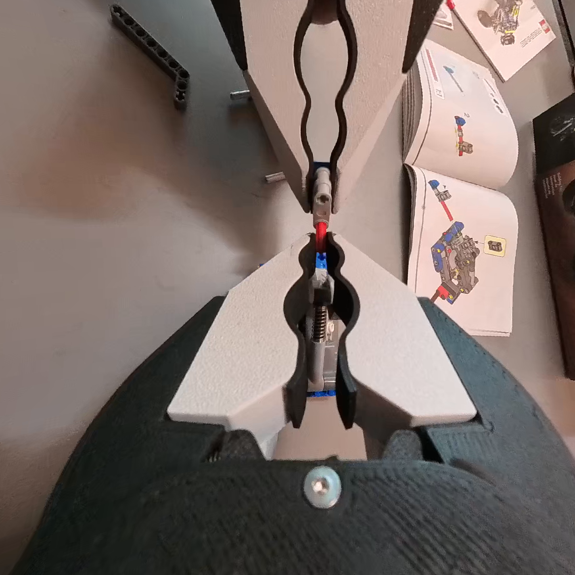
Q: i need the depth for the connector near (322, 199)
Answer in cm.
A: 13.4 centimeters.
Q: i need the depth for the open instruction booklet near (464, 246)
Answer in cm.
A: 23.5 centimeters.
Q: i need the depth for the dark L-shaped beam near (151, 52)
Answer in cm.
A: 19.0 centimeters.
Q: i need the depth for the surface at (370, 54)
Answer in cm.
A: 11.1 centimeters.
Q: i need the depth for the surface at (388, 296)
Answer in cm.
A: 9.2 centimeters.
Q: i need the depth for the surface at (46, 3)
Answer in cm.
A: 18.3 centimeters.
